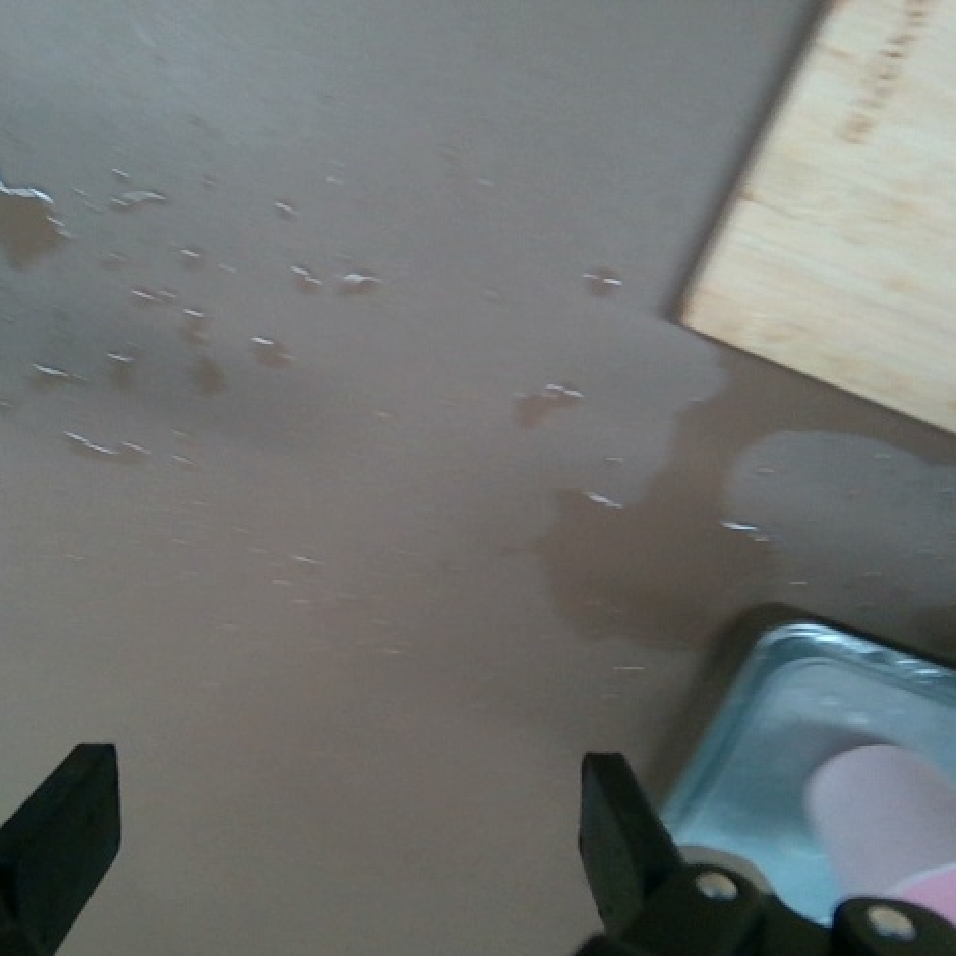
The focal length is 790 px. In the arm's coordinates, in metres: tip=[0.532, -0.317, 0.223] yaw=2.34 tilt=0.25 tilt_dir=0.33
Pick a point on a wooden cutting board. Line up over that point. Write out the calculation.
Wooden cutting board: pixel (875, 259)
Where the gripper would land: (430, 478)
Error right in the image ≈ 0.181 m
Error up in the image ≈ 0.099 m
Image right, in the arm's axes = (cos(yaw), sin(yaw)) = (cos(2.34), sin(2.34)) = (-0.696, 0.718)
Image up, in the arm's axes = (-sin(yaw), cos(yaw)) = (-0.718, -0.696)
Move = error right · image right + error up · image up = 0.181 · (-0.696, 0.718) + 0.099 · (-0.718, -0.696) = (-0.197, 0.061) m
Target = tip + move = (0.532, -0.317) + (-0.197, 0.061) = (0.335, -0.256) m
Length of the move = √((-0.197)² + 0.061²) = 0.206 m
Lined up already (within 0.02 m)? 0.206 ≥ 0.02, so no
